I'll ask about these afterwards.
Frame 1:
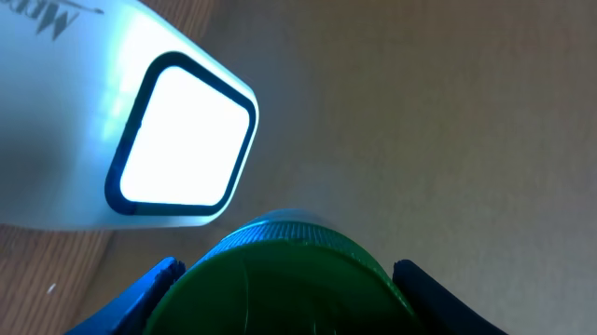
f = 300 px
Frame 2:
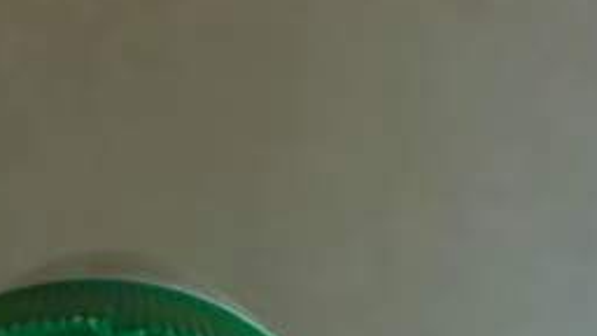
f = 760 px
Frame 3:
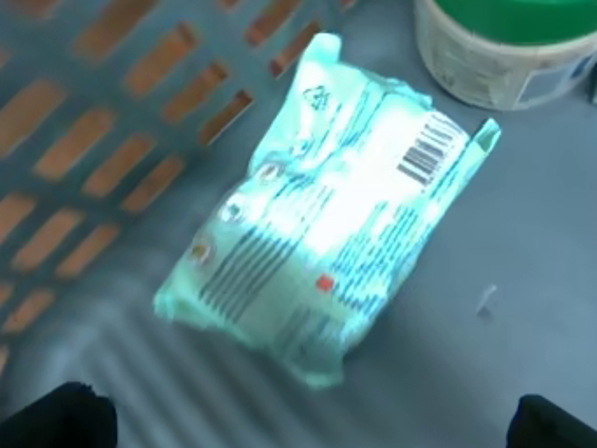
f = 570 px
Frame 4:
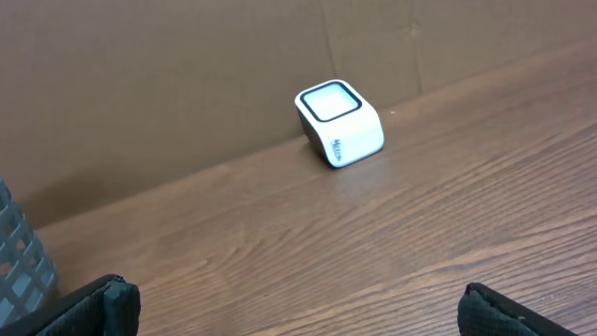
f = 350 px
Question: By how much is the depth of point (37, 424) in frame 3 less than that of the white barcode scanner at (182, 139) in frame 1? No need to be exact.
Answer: 64 millimetres.

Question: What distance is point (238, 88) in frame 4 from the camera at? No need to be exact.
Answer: 590 millimetres.

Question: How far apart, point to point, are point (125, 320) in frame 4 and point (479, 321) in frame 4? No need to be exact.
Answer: 93 millimetres.

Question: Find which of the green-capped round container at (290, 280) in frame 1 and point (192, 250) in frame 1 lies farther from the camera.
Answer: Point (192, 250) in frame 1.

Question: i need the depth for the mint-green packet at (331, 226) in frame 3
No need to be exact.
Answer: 198 millimetres.

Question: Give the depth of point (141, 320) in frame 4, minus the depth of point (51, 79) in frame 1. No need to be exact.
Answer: 248 millimetres.

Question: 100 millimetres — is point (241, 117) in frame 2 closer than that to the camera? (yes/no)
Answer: No.

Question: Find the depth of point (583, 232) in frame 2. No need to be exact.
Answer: 282 millimetres.

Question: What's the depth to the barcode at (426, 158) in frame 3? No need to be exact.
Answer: 198 millimetres.

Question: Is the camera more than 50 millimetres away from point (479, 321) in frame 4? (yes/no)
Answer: Yes.

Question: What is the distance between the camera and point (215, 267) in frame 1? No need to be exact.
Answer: 63 millimetres.

